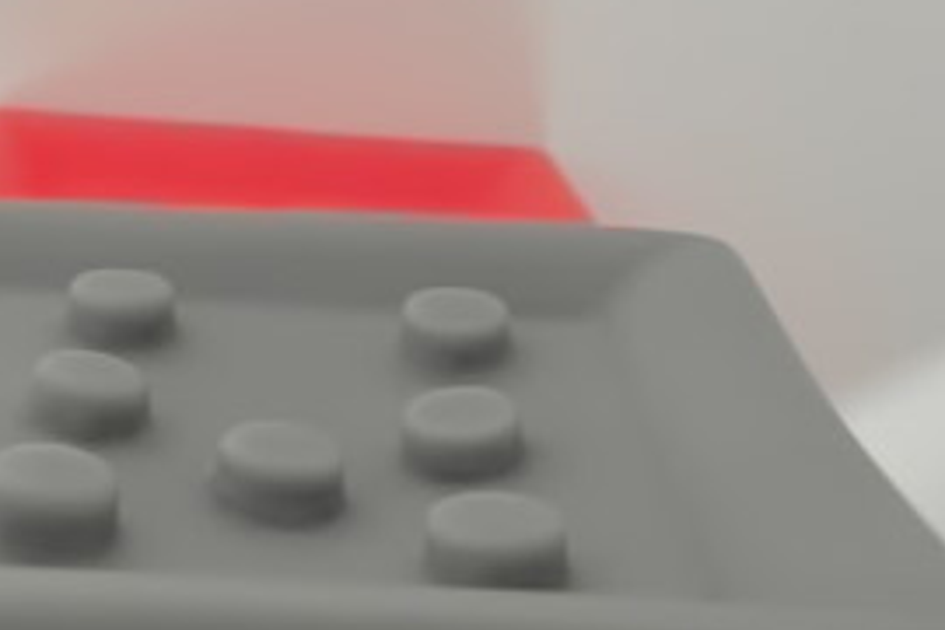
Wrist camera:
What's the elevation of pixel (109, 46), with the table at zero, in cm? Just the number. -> 0.0
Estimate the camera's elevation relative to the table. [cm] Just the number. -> 16.5
